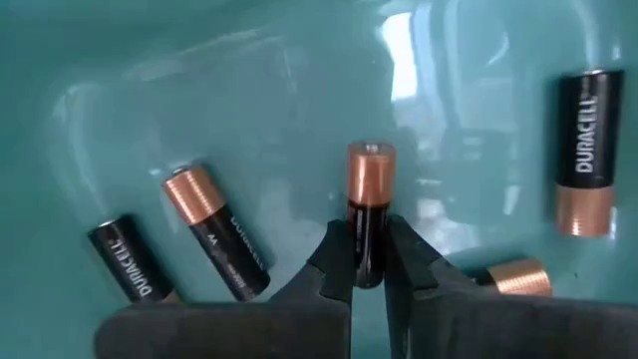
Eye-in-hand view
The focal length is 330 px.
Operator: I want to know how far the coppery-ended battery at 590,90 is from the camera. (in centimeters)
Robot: Its depth is about 8.5 cm.
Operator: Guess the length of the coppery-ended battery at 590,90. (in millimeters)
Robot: Somewhere around 47 mm.
